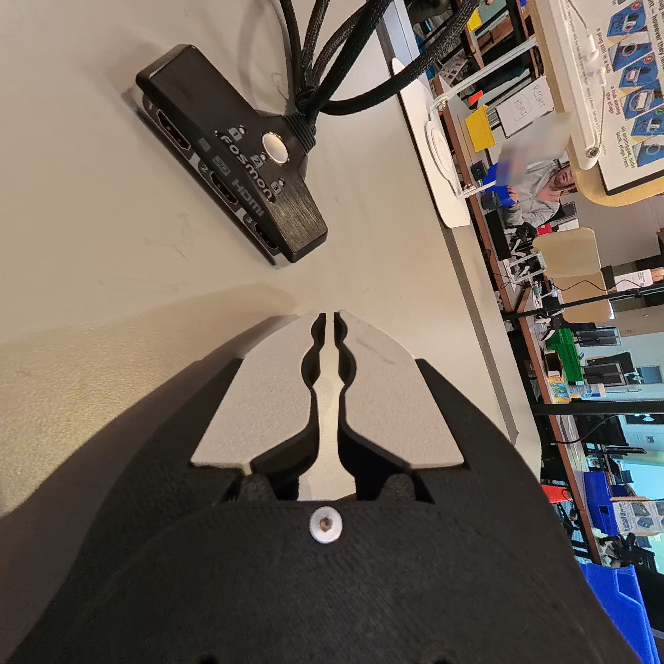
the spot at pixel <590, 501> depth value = 1693 mm.
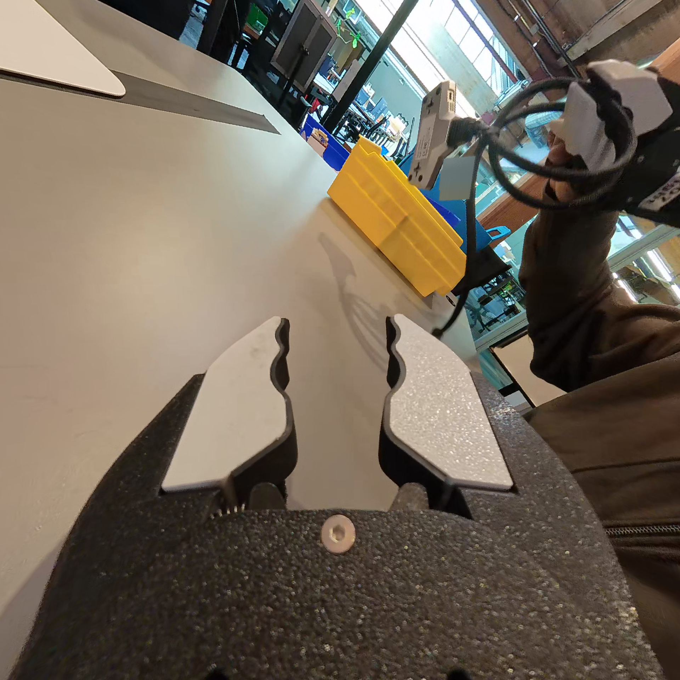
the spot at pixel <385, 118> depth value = 4975 mm.
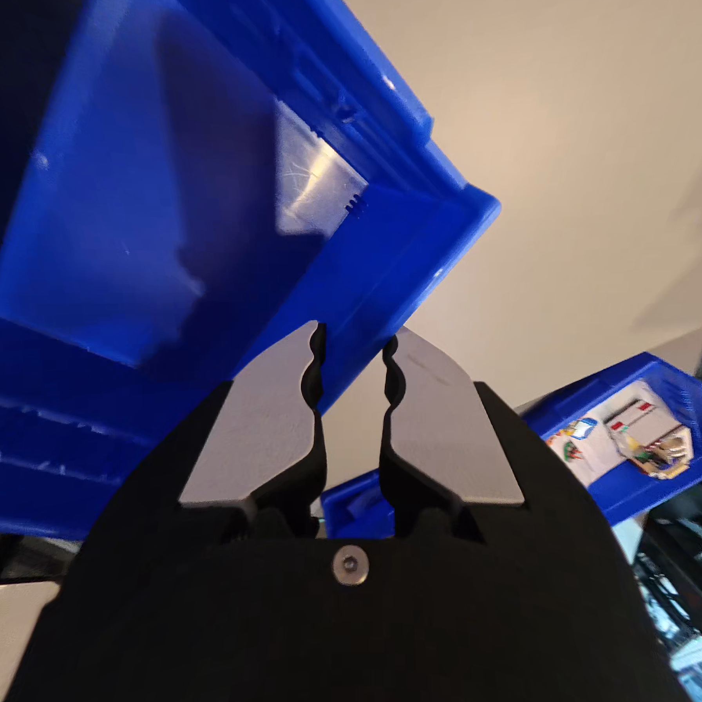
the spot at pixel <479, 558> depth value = 51 mm.
